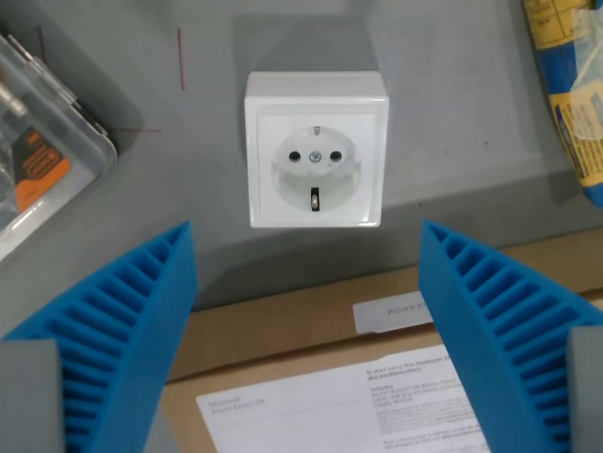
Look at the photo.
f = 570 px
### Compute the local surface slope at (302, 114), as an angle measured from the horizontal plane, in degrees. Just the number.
4

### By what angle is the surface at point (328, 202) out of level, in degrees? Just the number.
63

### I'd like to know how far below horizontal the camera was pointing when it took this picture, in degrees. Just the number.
63

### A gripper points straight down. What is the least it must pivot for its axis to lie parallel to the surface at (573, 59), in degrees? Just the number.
58

